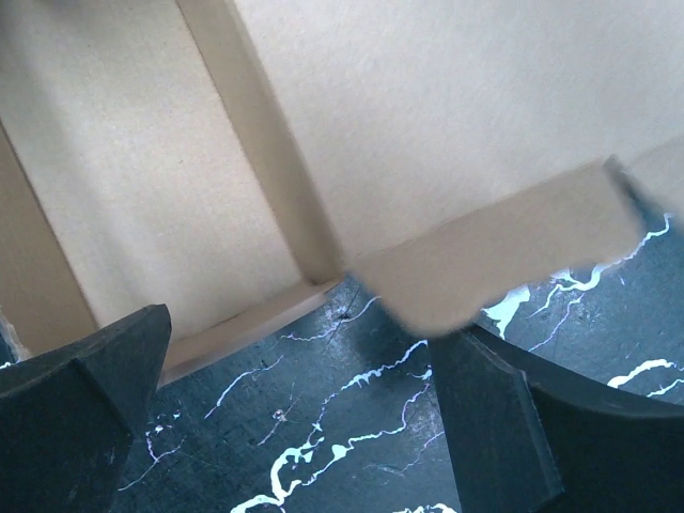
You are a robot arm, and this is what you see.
Given point column 271, row 407 and point column 148, row 400, return the one farther from the camera.
Point column 271, row 407.

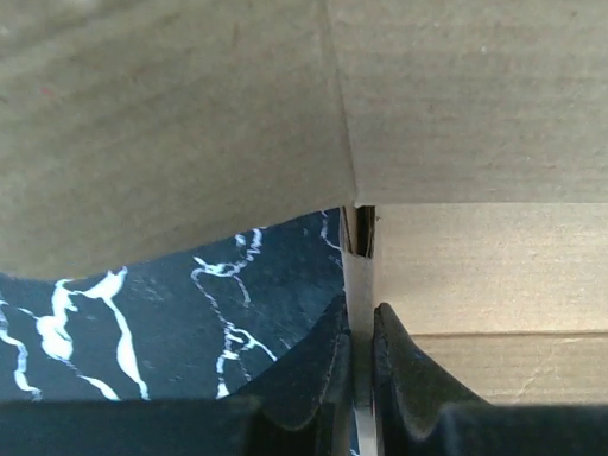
Given point column 24, row 349 and point column 366, row 374, return the one farther from the camera.
Point column 24, row 349.

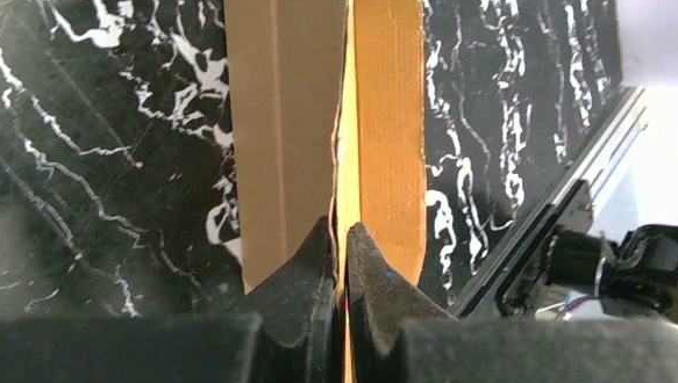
Given point column 258, row 27 and point column 255, row 266, return the one farther from the camera.
Point column 255, row 266.

